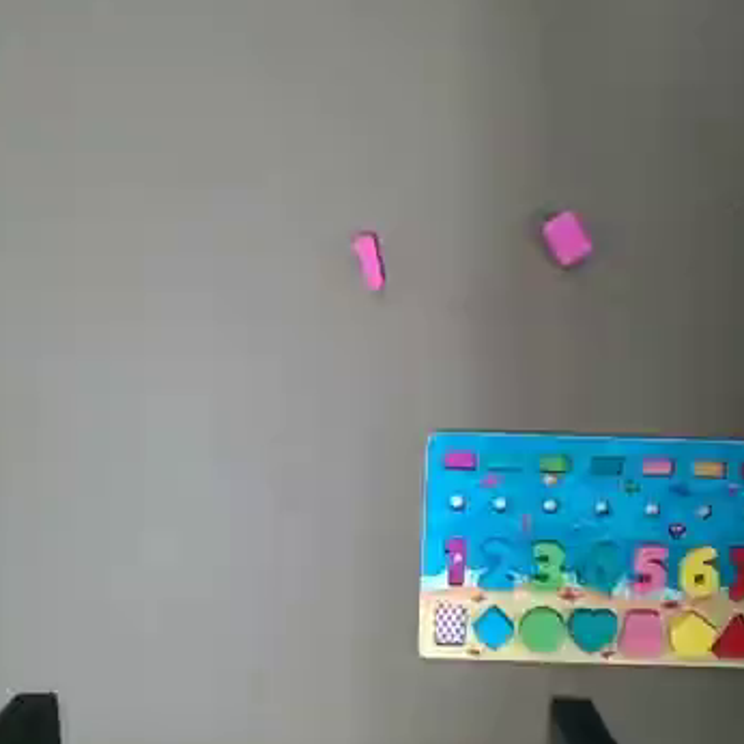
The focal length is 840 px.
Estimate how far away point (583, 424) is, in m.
0.620
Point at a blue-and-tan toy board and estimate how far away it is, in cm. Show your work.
Pixel: (573, 547)
Edge pixels: (717, 665), (725, 442)
Span in the image = sqrt((725 - 717)^2 + (665 - 442)^2) = 223 px
True span ≈ 17.7 cm
Distance from the camera = focal length * true span / span in the image = 840 * 17.7 / 223 = 66.7 cm
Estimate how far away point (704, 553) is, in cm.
63.4
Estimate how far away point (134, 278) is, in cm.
60.5
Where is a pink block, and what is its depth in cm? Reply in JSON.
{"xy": [562, 233], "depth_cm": 58.4}
